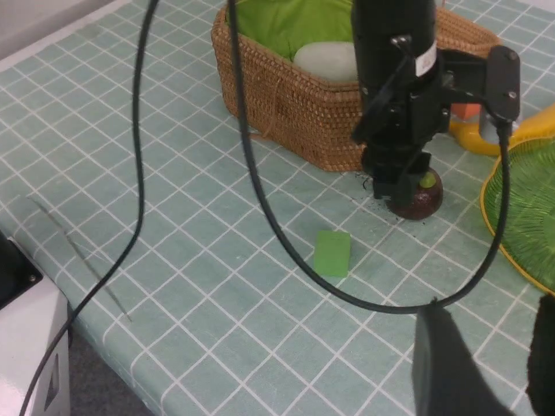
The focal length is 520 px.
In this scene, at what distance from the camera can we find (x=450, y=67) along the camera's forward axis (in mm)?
400

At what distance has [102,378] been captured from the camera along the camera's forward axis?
4.352 feet

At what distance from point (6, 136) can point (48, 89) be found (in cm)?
10.9

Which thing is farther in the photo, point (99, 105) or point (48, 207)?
point (99, 105)

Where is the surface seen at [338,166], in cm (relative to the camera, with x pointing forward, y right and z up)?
(63.6, 7.4, 5.0)

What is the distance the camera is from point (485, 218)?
0.53 metres

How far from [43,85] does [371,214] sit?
563 millimetres

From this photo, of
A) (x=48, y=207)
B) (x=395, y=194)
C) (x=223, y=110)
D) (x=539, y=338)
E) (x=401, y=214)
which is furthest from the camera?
(x=223, y=110)

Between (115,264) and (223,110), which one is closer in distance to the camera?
(115,264)

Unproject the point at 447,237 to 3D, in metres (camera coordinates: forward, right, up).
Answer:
(0.567, 0.184, -0.032)

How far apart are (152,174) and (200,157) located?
0.06 m

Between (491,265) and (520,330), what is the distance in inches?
2.95

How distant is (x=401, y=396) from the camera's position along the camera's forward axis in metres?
0.46

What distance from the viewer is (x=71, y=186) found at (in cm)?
67.4

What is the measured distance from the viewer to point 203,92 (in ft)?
2.54

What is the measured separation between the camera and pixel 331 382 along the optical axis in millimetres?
475

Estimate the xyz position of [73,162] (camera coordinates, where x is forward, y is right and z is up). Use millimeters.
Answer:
(705, -271, 60)

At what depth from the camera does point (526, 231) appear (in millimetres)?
561

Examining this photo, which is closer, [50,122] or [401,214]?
[401,214]

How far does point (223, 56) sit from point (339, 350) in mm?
385

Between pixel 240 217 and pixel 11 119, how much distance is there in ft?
1.34

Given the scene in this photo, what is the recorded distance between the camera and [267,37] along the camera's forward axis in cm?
72.7

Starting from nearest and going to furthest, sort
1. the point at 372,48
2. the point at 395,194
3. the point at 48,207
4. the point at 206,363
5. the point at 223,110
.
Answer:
the point at 372,48
the point at 395,194
the point at 206,363
the point at 48,207
the point at 223,110
